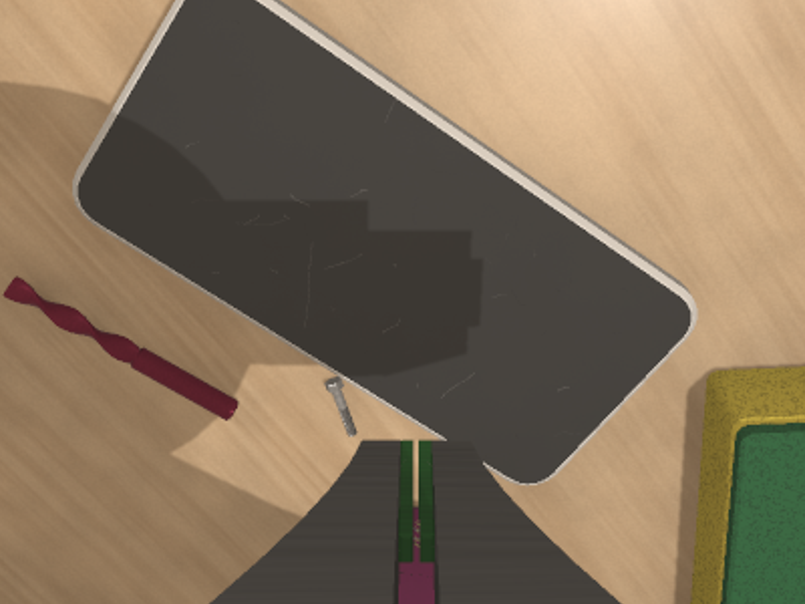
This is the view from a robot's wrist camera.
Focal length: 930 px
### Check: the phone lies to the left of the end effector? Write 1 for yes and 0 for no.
1

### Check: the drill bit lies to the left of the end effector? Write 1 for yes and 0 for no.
1

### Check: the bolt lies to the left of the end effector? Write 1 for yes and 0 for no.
1

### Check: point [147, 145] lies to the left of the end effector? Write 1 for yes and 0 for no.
1

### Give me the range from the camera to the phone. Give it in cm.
24.3 cm.

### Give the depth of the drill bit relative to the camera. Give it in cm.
26.5 cm.

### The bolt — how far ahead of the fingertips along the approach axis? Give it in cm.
9.9 cm.

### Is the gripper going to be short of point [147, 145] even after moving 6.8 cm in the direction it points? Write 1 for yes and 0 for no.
1

